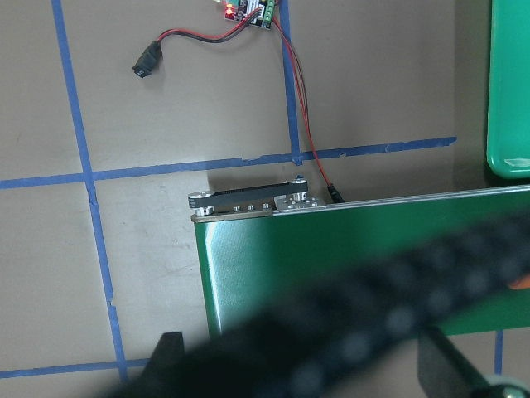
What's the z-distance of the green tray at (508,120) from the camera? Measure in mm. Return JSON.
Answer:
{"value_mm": 432}
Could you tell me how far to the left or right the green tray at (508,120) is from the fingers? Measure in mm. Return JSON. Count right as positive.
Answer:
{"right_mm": 258}
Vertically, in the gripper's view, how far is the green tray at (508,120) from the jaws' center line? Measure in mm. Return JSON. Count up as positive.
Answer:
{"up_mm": 116}
